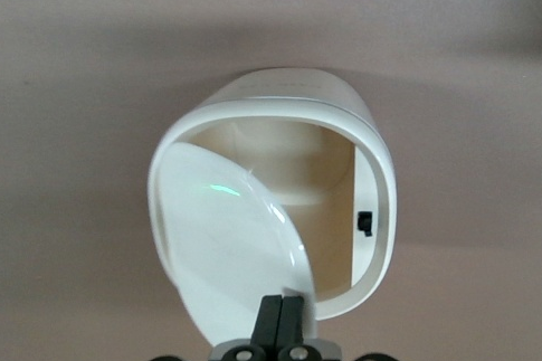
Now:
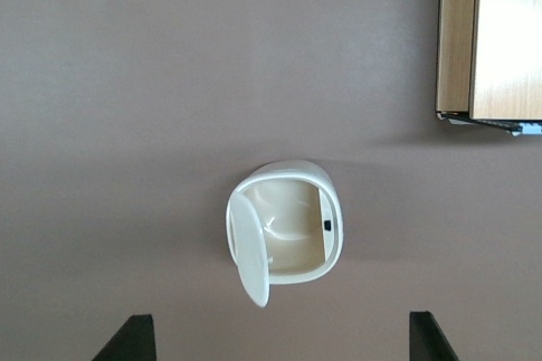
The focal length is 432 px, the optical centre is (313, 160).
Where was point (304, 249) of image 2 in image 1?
[310, 228]
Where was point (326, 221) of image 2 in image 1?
[364, 214]
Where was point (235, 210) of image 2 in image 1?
[171, 182]
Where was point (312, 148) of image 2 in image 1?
[339, 47]
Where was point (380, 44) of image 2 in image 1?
out of view
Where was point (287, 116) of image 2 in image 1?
out of view
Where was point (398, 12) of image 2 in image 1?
out of view
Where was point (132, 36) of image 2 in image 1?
out of view
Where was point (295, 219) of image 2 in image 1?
[298, 172]
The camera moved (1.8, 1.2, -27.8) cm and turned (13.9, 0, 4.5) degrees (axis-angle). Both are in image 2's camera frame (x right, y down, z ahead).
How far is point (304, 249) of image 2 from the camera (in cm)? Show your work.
Same point in image 1: (310, 228)
Lens distortion: small
Corrected for the turn = (310, 228) rotated by (-13.9, 0, -4.5) degrees = (320, 342)
Shift in y = 342 − 249 = 93 px
Pixels from centre = 342 − 160 = 182 px
Depth = (focal length × move down − pixels from centre × move ahead) ÷ shift = (432 × 1.2 − 182 × (-27.8)) ÷ 93 = (518.4 − (-5059.6)) ÷ 93 = 5578 ÷ 93 = 60.0 cm
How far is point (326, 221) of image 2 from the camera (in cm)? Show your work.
Same point in image 1: (364, 214)
Lens distortion: small
Corrected for the turn = (364, 214) rotated by (-13.9, 0, -4.5) degrees = (376, 321)
Shift in y = 321 − 221 = 100 px
Pixels from centre = 321 − 160 = 161 px
Depth = (focal length × move down − pixels from centre × move ahead) ÷ shift = (432 × 1.2 − 161 × (-27.8)) ÷ 100 = (518.4 − (-4475.8)) ÷ 100 = 4994.2 ÷ 100 = 49.9 cm
